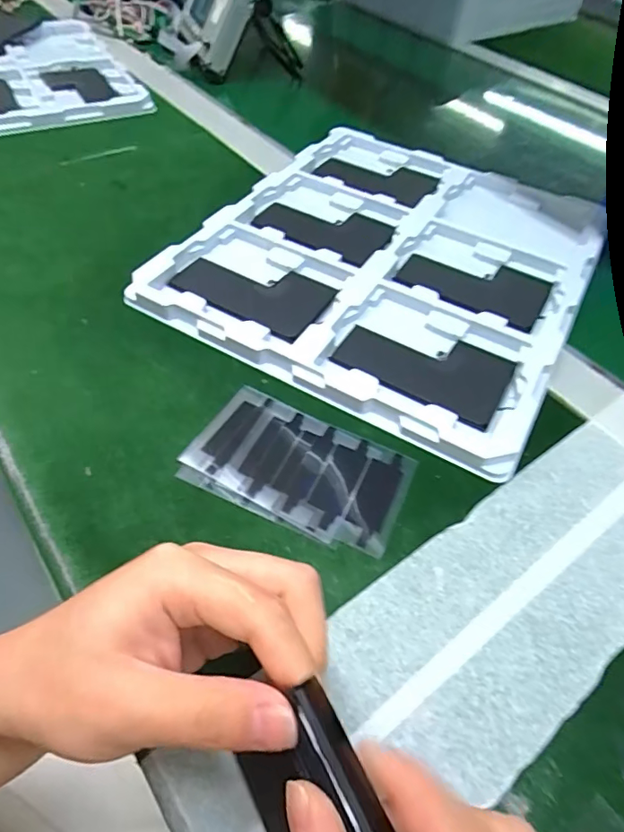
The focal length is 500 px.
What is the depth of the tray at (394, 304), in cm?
39.6
